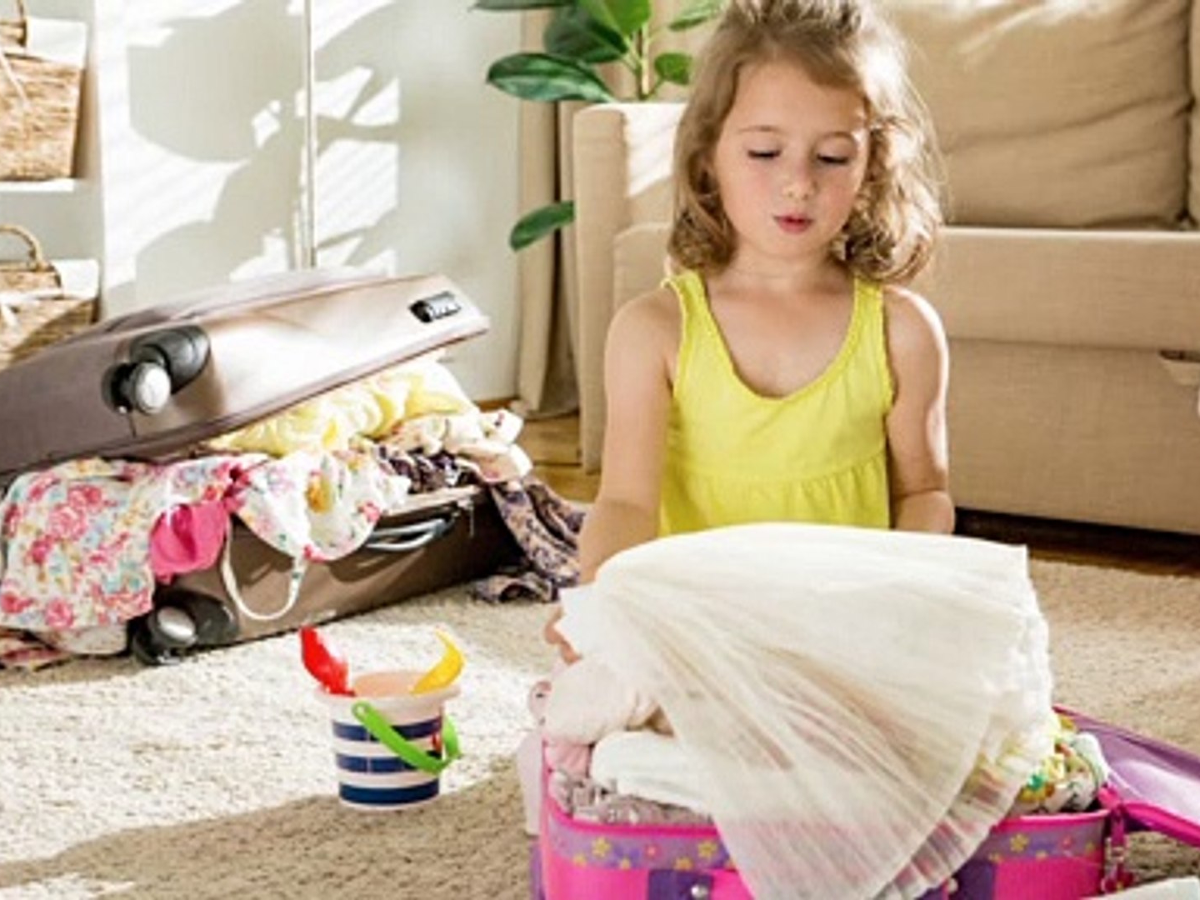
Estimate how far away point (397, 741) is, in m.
1.63
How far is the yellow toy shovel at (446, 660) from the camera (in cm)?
165.8
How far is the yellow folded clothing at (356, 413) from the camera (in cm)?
235.7
